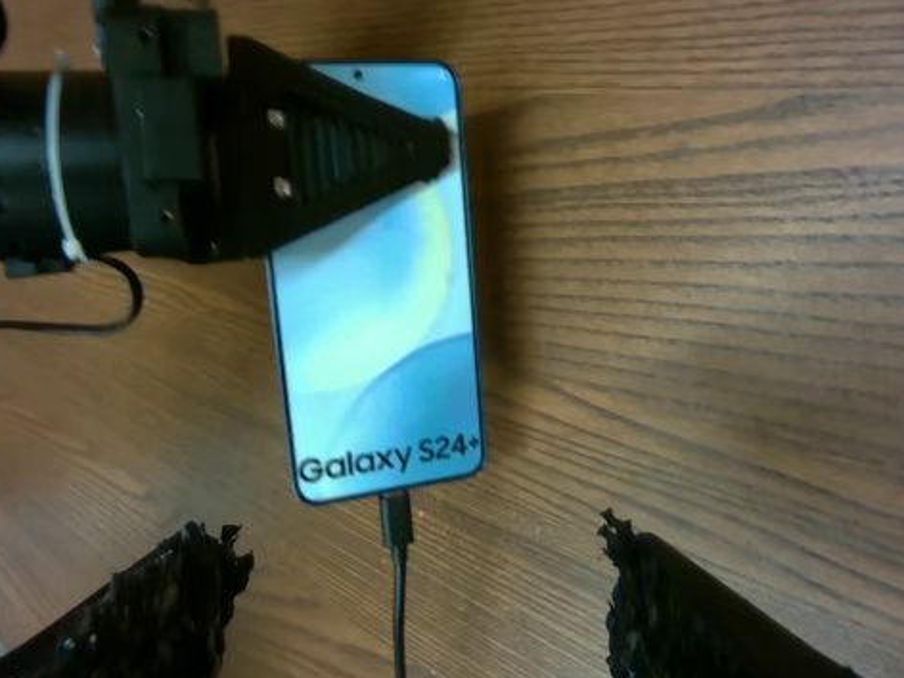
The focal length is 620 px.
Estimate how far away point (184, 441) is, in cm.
42.8
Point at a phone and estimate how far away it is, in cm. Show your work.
Pixel: (370, 278)
Edges: (271, 286), (472, 272)
Apparent size = sqrt((472 - 271)^2 + (286 - 272)^2) = 201 px
Real size ≈ 7.3 cm
Distance from the camera = focal length * real size / apparent size = 620 * 7.3 / 201 = 22.5 cm
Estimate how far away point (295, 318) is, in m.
0.217
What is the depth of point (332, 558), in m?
0.348
